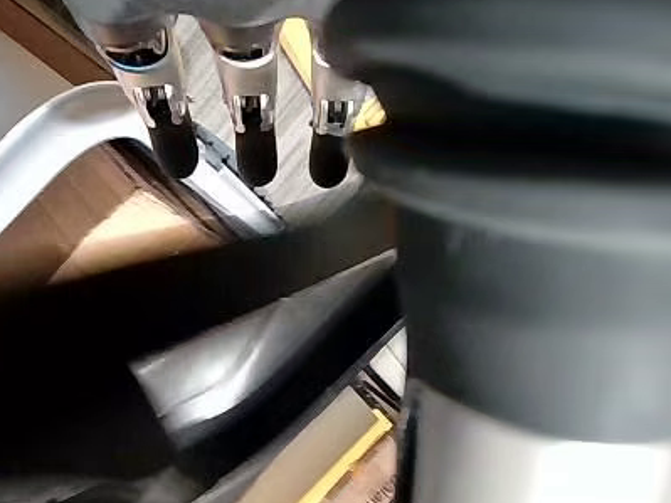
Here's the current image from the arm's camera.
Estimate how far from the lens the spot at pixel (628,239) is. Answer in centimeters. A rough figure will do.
The range from the camera to the spot at pixel (628,239) is 5 centimeters.
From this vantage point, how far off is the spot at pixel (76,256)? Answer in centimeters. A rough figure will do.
Looking through the camera, the spot at pixel (76,256) is about 30 centimeters away.
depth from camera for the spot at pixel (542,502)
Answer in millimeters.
The camera sees the spot at pixel (542,502) at a depth of 66 millimeters.
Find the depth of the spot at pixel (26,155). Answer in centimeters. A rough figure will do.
From the viewpoint of this photo, the spot at pixel (26,155) is 26 centimeters away.
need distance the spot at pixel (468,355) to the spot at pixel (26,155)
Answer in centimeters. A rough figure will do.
A string stretched from the spot at pixel (468,355) to the spot at pixel (26,155) would measure 27 centimeters.
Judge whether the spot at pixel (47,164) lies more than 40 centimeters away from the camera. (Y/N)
N
